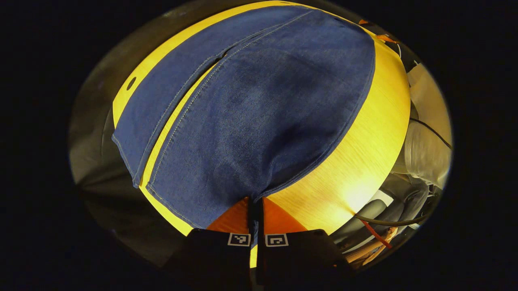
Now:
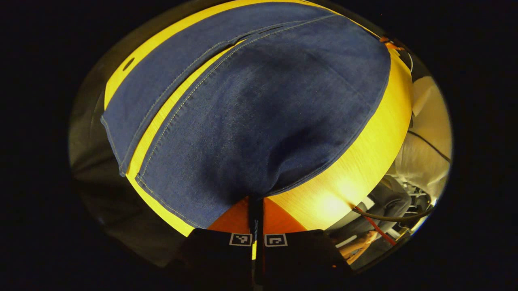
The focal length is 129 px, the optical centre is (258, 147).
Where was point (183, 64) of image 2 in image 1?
[180, 82]
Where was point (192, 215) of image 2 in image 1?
[197, 218]
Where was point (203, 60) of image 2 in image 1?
[197, 76]
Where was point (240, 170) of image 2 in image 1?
[239, 171]
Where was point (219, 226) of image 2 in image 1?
on the gripper
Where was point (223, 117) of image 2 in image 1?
[218, 124]
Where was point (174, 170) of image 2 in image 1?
[180, 177]
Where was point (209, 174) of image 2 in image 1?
[211, 178]
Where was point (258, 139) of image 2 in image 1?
[251, 140]
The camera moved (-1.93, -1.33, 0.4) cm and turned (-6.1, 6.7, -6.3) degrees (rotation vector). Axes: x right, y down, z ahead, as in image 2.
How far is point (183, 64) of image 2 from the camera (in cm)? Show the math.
Match in image 1: (180, 82)
Lens distortion: too large to triangulate
Estimated depth ≈ 10.8 cm
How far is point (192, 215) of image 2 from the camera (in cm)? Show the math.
Match in image 1: (197, 218)
Lens distortion: too large to triangulate
Estimated depth ≈ 12.9 cm
